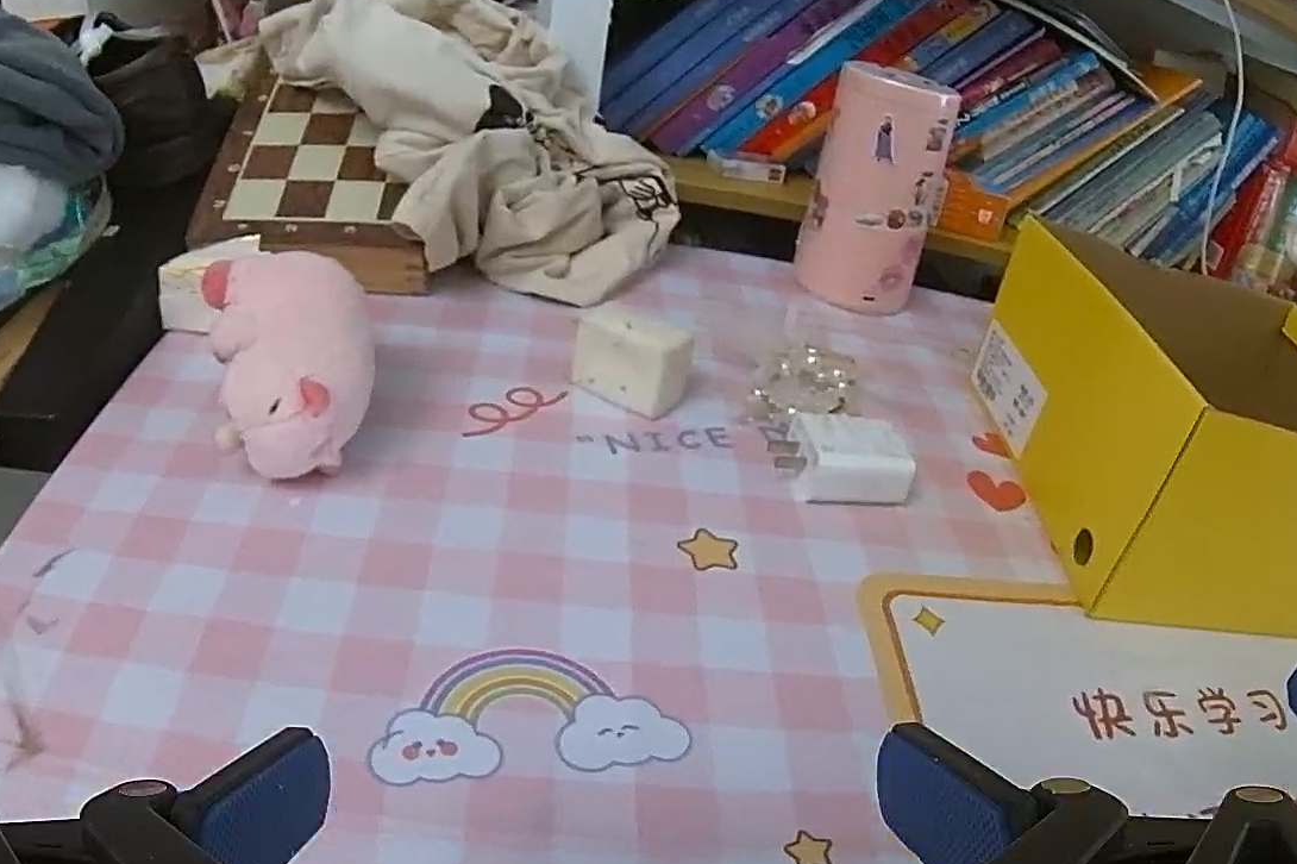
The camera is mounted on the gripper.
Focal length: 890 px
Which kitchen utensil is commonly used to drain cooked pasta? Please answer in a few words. A colander.
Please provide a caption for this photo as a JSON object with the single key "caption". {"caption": "A plush toy and several small items rest on a checked tablecloth in front of a row of books."}
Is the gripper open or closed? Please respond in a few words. The gripper is open.
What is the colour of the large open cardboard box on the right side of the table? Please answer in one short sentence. The large open cardboard box is yellow.
Would the cream cheese-shaped block seen at (634, 361) go between two walls 0.03 m apart? nope
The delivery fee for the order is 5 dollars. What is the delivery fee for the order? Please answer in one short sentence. The delivery fee is 5 dollars.
